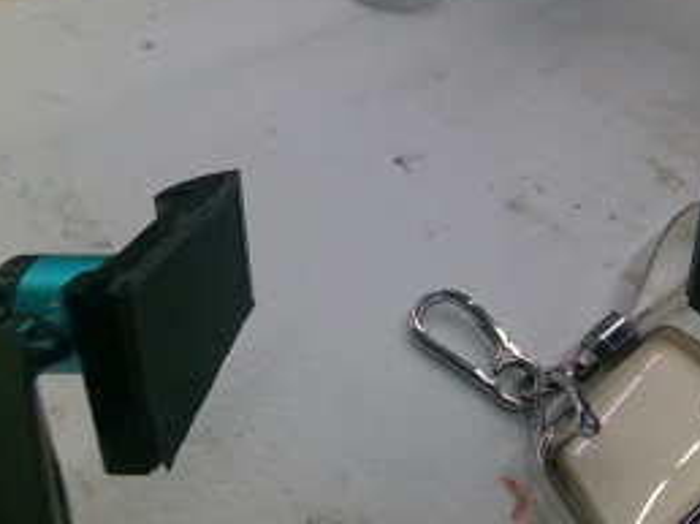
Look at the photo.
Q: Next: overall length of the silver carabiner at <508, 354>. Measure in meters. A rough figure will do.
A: 0.05 meters or so.
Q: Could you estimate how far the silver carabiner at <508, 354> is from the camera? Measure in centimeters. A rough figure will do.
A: It's roughly 18 centimeters from the lens.
